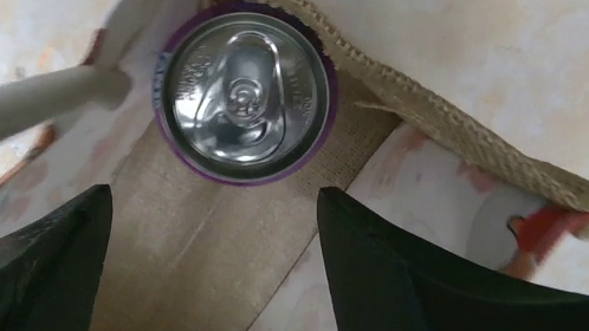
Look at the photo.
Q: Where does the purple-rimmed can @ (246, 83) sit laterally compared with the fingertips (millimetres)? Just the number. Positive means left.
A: -10
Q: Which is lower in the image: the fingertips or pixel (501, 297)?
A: pixel (501, 297)
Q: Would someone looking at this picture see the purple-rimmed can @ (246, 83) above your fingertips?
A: yes
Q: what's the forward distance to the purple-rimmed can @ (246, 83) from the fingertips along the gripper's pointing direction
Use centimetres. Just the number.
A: 2.6
